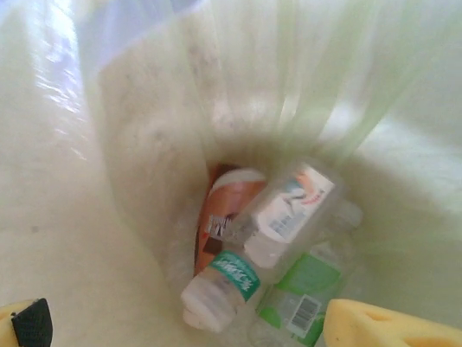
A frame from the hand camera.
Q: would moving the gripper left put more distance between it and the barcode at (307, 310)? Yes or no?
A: Yes
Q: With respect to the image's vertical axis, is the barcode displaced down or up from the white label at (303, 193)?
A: Down
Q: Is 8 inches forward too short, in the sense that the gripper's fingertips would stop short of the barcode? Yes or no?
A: No
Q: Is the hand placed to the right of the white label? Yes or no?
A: No
